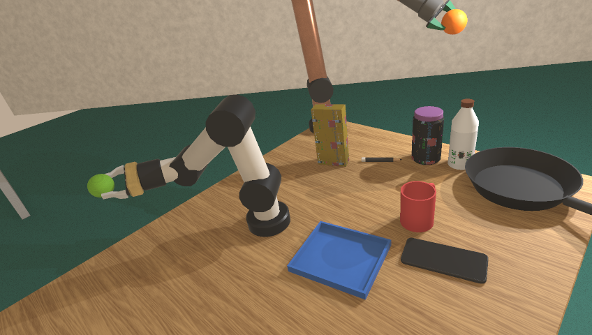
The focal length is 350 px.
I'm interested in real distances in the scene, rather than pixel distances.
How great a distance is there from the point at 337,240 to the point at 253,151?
0.28 meters

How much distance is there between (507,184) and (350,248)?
0.44 m

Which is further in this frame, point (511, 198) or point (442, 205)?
point (442, 205)

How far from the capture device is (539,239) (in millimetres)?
703

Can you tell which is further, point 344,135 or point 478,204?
point 344,135

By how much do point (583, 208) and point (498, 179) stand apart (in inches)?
7.95

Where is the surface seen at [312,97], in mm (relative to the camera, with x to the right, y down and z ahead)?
(56, -240, 1183)

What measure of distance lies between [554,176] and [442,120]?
29.5 centimetres

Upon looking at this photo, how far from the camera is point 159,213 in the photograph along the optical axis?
2.10 m

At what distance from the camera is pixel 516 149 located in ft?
3.02

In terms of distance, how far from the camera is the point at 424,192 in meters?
0.79

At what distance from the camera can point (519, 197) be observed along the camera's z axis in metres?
0.81

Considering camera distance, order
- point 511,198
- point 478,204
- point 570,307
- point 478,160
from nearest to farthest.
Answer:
1. point 511,198
2. point 478,204
3. point 478,160
4. point 570,307

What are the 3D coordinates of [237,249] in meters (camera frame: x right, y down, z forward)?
(-0.137, 0.190, 0.804)

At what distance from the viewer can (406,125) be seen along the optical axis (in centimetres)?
264.0

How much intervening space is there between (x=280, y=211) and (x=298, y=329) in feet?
0.98

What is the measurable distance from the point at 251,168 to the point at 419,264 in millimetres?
394

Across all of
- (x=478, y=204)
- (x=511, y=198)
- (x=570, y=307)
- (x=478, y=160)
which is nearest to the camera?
(x=511, y=198)

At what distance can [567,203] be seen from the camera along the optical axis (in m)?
0.73

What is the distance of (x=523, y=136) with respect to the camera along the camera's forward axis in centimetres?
226.6

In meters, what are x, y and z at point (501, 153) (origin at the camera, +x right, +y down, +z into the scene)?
(0.553, -0.037, 0.930)

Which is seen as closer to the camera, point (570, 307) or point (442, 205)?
point (442, 205)

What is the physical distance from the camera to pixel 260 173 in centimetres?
76.5
